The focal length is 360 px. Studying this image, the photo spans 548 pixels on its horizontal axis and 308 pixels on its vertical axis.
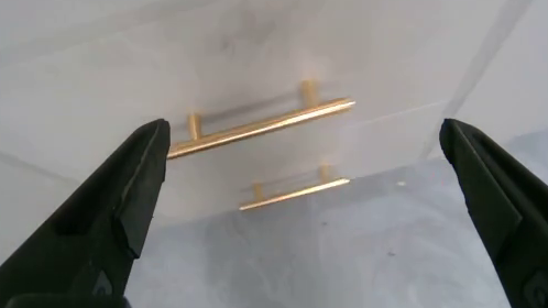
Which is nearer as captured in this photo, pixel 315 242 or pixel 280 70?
pixel 280 70

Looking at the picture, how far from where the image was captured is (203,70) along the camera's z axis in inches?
10.46

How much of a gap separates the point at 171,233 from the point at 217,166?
38.3cm

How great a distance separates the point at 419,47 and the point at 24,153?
353mm

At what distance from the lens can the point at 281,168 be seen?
0.492 m

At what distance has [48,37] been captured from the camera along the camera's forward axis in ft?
0.671

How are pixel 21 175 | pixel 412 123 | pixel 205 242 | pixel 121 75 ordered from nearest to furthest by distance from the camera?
pixel 121 75 → pixel 21 175 → pixel 412 123 → pixel 205 242

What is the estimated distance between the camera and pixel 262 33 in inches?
9.70

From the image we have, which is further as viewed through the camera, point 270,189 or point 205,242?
point 205,242

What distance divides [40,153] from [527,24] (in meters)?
0.451

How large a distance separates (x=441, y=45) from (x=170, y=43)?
0.774ft

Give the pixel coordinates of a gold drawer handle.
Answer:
(262, 128)

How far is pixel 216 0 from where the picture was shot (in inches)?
8.32

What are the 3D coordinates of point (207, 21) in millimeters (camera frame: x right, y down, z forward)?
(-42, -84, 224)

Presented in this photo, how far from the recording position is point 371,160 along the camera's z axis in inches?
21.46

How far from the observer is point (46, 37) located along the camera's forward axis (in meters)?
0.204

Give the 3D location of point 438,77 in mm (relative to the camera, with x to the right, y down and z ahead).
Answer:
(171, -80, 367)

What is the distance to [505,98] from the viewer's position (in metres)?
0.465
